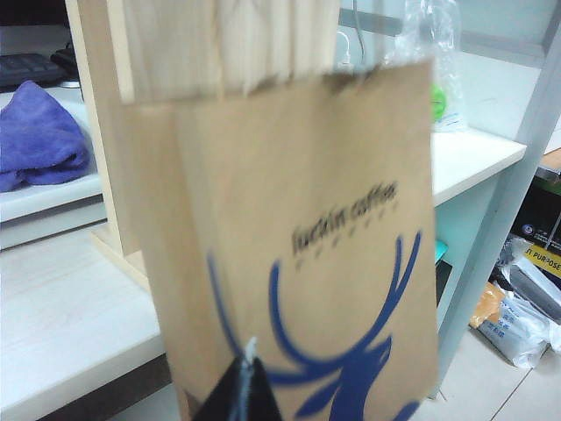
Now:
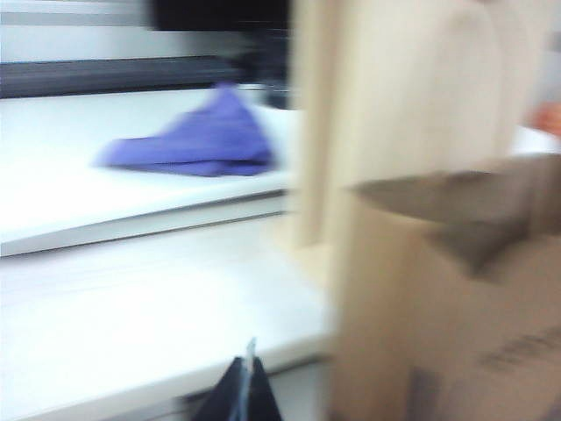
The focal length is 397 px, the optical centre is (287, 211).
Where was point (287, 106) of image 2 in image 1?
hidden
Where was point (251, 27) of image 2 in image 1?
[63, 20]
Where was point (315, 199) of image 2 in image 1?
[134, 199]
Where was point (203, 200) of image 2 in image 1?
[5, 218]
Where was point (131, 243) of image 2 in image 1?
out of view
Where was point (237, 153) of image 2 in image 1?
[41, 160]
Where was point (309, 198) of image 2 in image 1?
[127, 199]
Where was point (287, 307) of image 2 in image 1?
[118, 317]
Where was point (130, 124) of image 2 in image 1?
out of view
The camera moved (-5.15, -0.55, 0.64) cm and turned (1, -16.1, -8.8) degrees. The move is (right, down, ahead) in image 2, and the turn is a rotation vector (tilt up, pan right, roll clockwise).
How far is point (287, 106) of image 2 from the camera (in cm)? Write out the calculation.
Same point in image 1: hidden, so can't triangulate
Depth by eye ~ 57.6 cm
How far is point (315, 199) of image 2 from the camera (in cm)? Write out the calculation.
Same point in image 1: (134, 199)
Lens distortion: small
Corrected for the turn = (134, 199) rotated by (-1, 16.1, 8.8) degrees = (255, 193)
Disparity in x = 255 - 315 = -60 px
Pixels from centre = 255 - 287 = -32 px
Depth = (focal length * move right - pixels from centre * move ahead) / disparity = (397 * (-5.15) - (-32) * 0.64) / (-60) = (-2044.55 - (-20.48)) / (-60) = -2024.07 / (-60) = 33.7 cm
